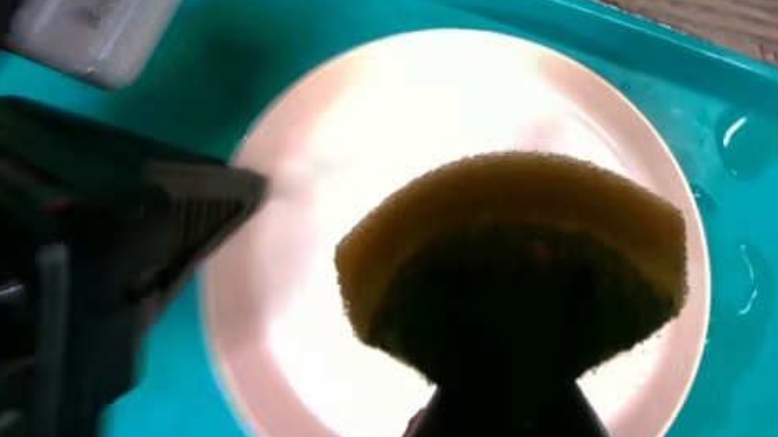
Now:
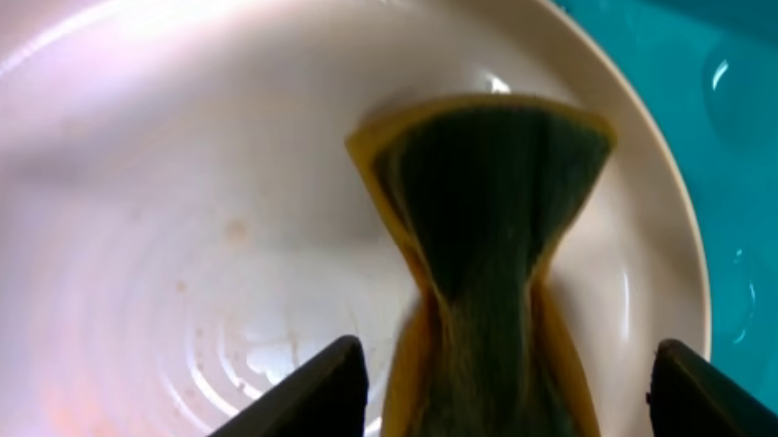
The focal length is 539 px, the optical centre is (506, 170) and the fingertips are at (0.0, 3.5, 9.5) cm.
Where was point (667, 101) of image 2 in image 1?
[694, 149]
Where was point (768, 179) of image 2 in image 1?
[765, 200]
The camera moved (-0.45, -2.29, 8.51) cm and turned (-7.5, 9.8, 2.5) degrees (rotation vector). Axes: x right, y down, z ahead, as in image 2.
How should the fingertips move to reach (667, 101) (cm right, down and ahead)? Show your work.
In image 1: (694, 149)
Lens distortion: small
Without the rotation = (694, 149) rotated by (7.5, -9.8, -2.5) degrees = (595, 74)
Shift in x = 595 - 667 = -72 px
Pixels from centre = 595 - 506 = 89 px
Depth = (focal length * move right - pixels from centre * move ahead) / shift = (539 * (-0.45) - 89 * 8.51) / (-72) = (-242.55 - 757.39) / (-72) = -999.94 / (-72) = 13.9 cm
Right of the camera = (x - centre x) * depth / focal length = (667 - 506) * 13.9 / 539 = 4.2 cm
Down from the camera = (y - centre y) * depth / focal length = (101 - 170) * 13.9 / 539 = -1.8 cm
From the fingertips = (right, down, depth) - fingertips = (4.2, -1.8, 13.9) - (0.0, 3.5, 9.5) = (4.2, -5.3, 4.4) cm
Between the fingers? no
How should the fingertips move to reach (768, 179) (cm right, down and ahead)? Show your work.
In image 1: (765, 200)
Lens distortion: small
Without the rotation = (765, 200) rotated by (7.5, -9.8, -2.5) degrees = (659, 121)
Shift in x = 659 - 768 = -109 px
Pixels from centre = 659 - 506 = 153 px
Depth = (focal length * move right - pixels from centre * move ahead) / shift = (539 * (-0.45) - 153 * 8.51) / (-109) = (-242.55 - 1302.03) / (-109) = -1544.58 / (-109) = 14.2 cm
Right of the camera = (x - centre x) * depth / focal length = (768 - 506) * 14.2 / 539 = 6.9 cm
Down from the camera = (y - centre y) * depth / focal length = (179 - 170) * 14.2 / 539 = 0.2 cm
From the fingertips = (right, down, depth) - fingertips = (6.9, 0.2, 14.2) - (0.0, 3.5, 9.5) = (6.9, -3.3, 4.7) cm
Between the fingers? no
